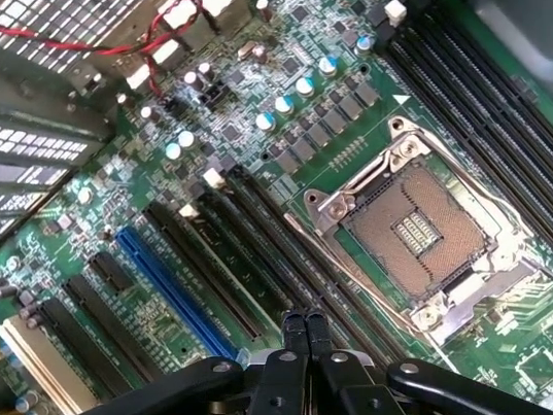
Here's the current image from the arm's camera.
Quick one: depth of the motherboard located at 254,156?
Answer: about 21.1 centimetres
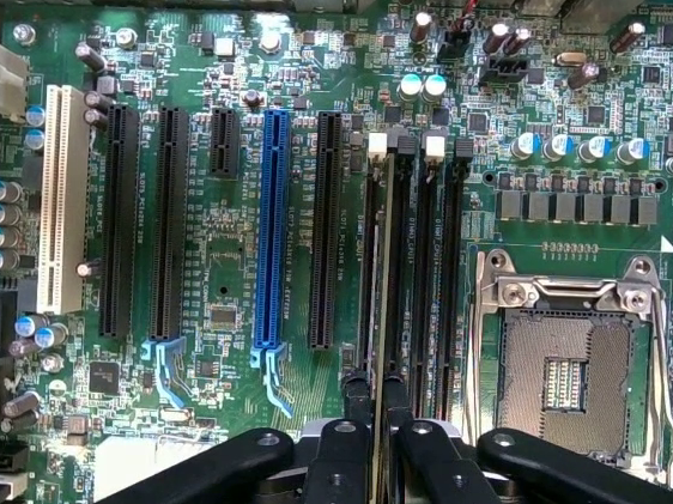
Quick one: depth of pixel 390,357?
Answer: about 18.2 centimetres
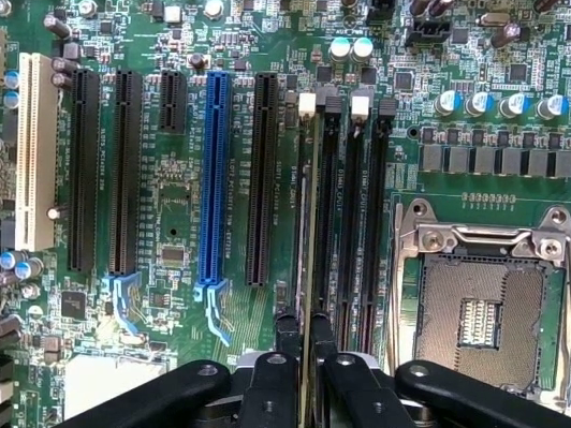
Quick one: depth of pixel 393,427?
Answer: about 7.9 centimetres
